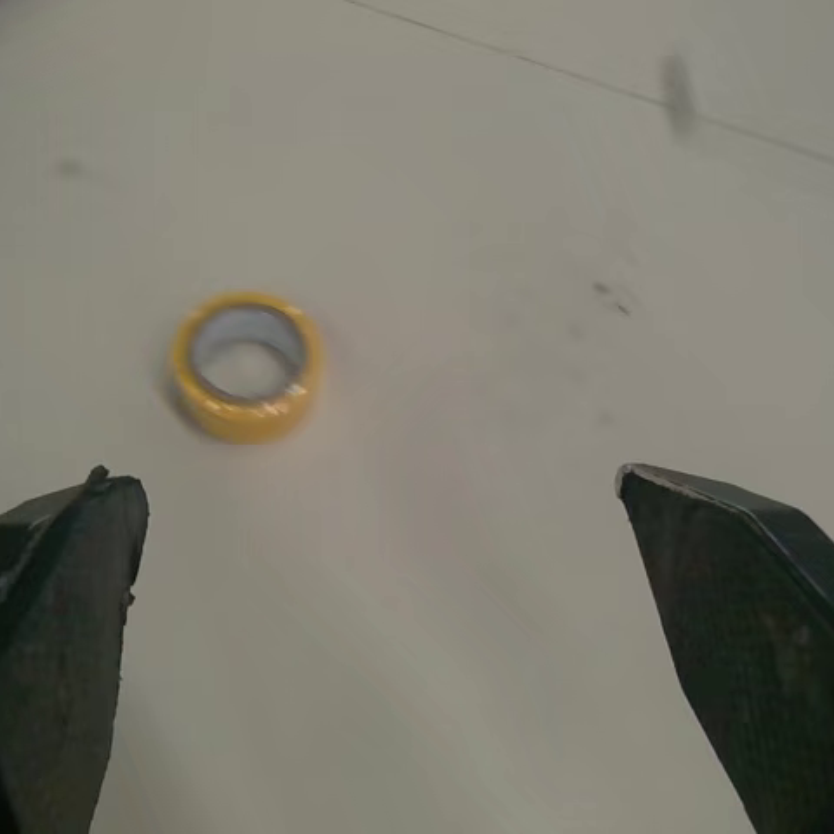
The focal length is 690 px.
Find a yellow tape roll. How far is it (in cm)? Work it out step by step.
Pixel: (238, 317)
Edges: (246, 292), (246, 442)
Apparent size = 442 - 292 = 150 px
Physical size ≈ 4.9 cm
Distance from the camera = focal length * physical size / apparent size = 690 * 4.9 / 150 = 22.5 cm
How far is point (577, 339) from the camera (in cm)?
24.4
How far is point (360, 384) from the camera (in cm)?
22.8
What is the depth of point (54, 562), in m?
0.069
